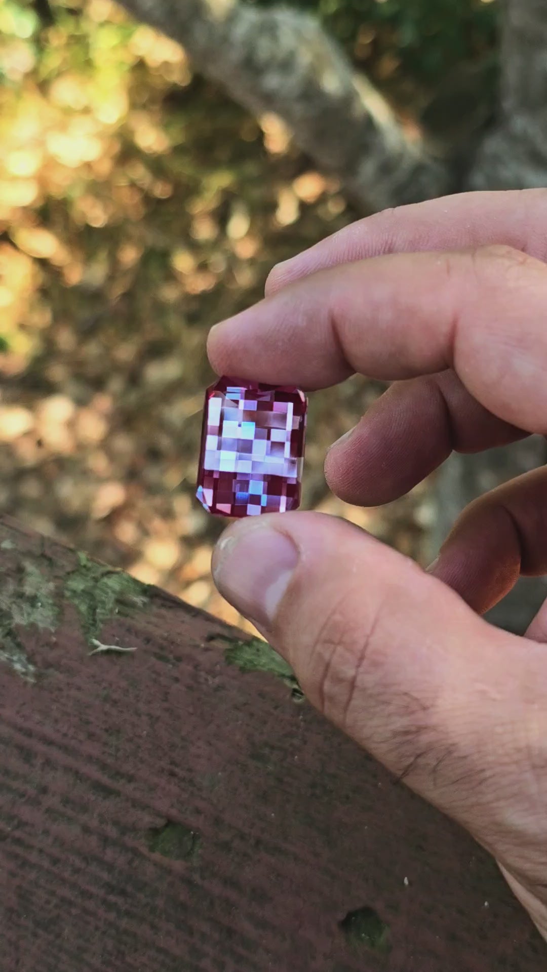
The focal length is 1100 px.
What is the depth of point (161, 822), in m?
0.155
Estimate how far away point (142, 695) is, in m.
0.160
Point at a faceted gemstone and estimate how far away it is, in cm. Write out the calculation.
Location: (251, 448)
Edges: (243, 515), (257, 382)
Span in the image = sqrt((257 - 243)^2 + (515 - 382)^2) = 134 px
Real span ≈ 2.1 cm
Depth = focal length * real span / span in the image = 1100 * 2.1 / 134 = 17.2 cm
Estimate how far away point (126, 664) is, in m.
0.162
